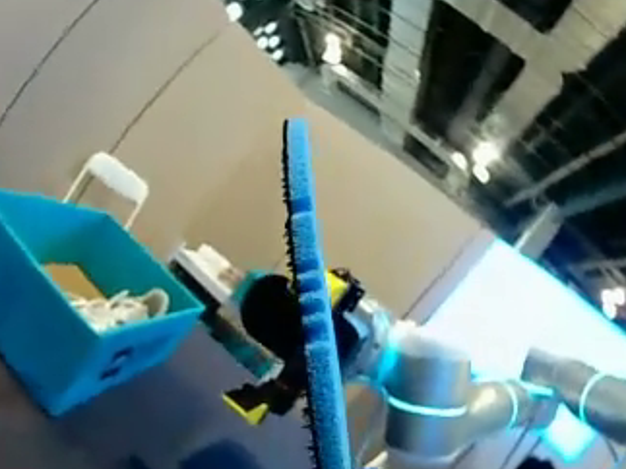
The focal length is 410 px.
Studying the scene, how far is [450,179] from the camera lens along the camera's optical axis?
7.152 meters

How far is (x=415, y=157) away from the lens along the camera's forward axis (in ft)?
24.341

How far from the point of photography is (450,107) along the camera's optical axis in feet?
21.110

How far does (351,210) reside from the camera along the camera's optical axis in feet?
8.316

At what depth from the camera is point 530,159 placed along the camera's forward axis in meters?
5.880

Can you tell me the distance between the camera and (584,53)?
3.474 m

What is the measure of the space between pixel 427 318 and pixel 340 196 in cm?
92.1

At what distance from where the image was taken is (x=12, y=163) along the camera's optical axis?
1.783 metres

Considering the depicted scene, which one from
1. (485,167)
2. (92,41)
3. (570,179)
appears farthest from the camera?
(485,167)

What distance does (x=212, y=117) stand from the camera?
256.1 centimetres

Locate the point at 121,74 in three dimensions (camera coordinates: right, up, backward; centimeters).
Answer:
(-104.7, 92.8, -197.6)

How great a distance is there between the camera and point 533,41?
13.030 ft

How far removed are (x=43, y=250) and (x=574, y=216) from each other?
266.87 inches

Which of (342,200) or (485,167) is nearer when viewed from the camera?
(342,200)

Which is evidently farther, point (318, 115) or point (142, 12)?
point (318, 115)

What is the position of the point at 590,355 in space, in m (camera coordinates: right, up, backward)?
(1.270, -0.497, -1.506)

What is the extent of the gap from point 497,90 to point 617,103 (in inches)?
74.23

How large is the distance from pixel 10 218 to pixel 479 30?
5.680 meters

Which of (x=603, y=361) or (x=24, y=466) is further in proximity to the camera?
(x=603, y=361)

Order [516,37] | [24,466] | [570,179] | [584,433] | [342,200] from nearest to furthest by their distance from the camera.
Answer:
[24,466]
[584,433]
[342,200]
[516,37]
[570,179]

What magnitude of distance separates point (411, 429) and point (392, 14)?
245.01 inches

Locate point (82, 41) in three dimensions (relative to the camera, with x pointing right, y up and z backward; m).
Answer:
(-1.131, 1.017, -1.644)

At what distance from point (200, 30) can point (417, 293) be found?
6.649 feet
